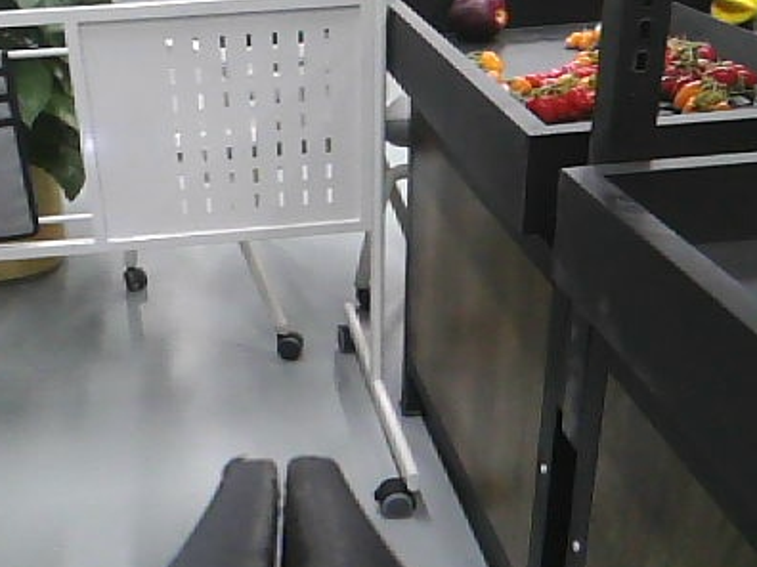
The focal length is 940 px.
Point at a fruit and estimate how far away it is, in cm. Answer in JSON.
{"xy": [480, 10], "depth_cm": 144.0}
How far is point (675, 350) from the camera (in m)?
0.627
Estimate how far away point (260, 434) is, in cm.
176.9
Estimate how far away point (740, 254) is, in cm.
78.2
